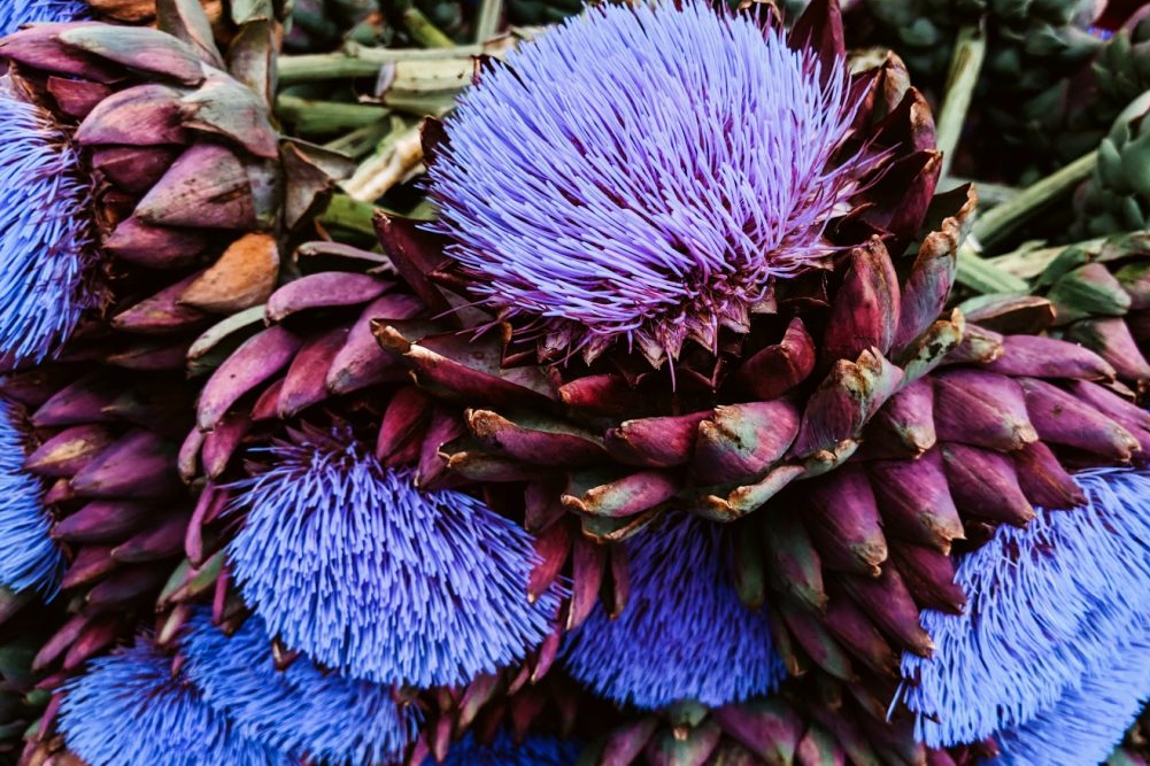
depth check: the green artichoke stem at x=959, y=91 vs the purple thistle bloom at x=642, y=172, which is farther green artichoke stem
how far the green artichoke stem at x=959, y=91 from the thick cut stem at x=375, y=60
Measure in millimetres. 160
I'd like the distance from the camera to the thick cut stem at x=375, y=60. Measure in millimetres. 370
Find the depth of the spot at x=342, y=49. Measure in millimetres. 370
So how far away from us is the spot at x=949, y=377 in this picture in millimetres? 287
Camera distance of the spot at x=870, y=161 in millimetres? 280
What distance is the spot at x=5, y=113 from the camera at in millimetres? 293
